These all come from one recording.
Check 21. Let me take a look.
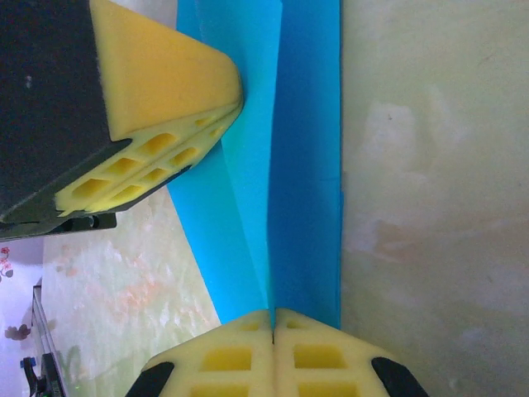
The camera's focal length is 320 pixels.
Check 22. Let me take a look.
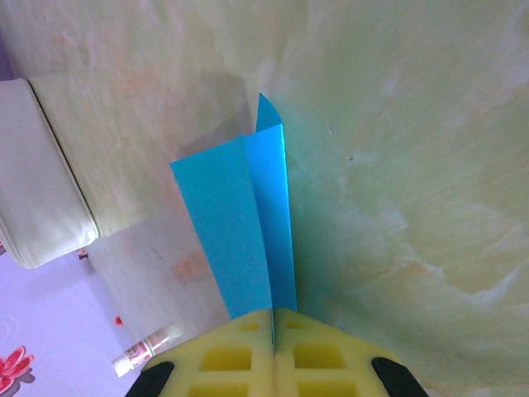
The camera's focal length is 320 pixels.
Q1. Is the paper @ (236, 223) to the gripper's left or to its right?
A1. Left.

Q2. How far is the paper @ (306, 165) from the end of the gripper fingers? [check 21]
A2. 4.7 cm.

